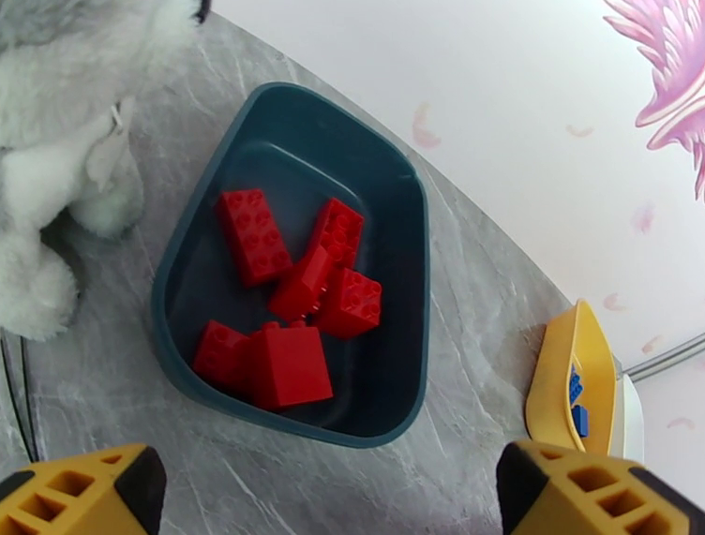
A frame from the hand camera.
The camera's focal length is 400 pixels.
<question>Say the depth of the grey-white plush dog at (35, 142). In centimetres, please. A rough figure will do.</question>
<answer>8</answer>
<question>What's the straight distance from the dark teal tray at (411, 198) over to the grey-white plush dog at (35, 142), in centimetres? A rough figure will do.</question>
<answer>28</answer>
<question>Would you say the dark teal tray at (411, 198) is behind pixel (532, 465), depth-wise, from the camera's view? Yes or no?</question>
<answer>Yes.</answer>
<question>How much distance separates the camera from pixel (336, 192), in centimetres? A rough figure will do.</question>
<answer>35</answer>
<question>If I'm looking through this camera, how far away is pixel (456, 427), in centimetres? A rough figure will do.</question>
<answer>32</answer>
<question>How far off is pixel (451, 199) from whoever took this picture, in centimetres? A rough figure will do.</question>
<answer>49</answer>
